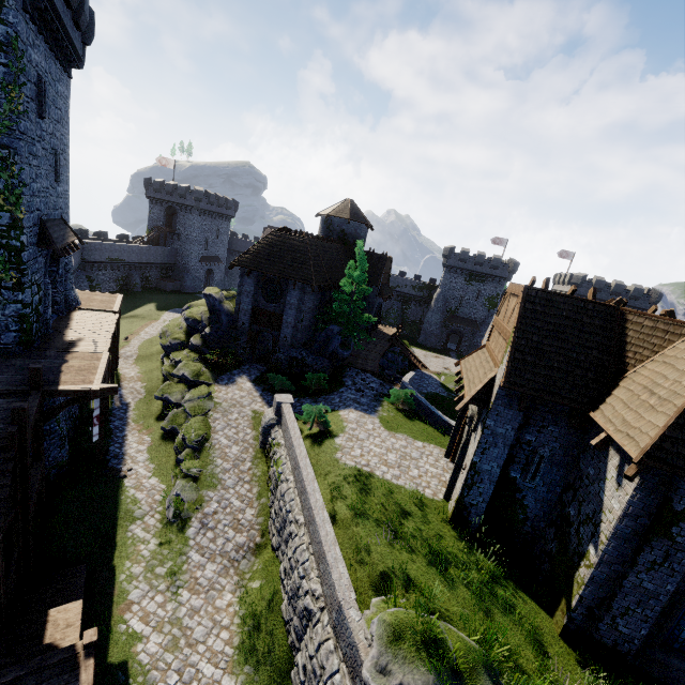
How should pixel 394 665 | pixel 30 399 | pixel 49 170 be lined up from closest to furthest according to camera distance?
pixel 394 665
pixel 30 399
pixel 49 170

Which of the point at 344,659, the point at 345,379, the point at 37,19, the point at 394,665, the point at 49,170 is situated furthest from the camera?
the point at 345,379

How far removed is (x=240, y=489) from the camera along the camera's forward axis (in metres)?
17.1

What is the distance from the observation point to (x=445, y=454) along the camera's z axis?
1741 centimetres

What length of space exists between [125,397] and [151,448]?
6.59m

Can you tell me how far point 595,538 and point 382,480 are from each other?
7489 millimetres

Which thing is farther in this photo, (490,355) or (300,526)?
(490,355)

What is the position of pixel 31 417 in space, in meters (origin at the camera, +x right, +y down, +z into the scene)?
(-10.14, 2.46, 11.17)

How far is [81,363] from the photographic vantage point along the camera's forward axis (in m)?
15.4

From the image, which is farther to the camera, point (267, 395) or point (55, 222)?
point (267, 395)

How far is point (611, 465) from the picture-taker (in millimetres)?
9453

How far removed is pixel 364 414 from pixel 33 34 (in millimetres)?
22358

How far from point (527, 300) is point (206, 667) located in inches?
633

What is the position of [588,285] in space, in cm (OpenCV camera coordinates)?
(3734, -870, 5206)

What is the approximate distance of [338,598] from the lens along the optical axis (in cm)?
941

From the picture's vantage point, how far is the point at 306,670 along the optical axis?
9750 mm

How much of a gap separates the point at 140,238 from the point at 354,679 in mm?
61900

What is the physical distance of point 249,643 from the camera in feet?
37.8

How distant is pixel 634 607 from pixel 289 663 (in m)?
9.83

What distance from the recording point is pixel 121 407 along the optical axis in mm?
23094

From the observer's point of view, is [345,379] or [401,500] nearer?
[401,500]

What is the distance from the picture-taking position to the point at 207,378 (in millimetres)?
24266

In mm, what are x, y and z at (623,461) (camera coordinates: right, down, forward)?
(7396, 3141, 9016)
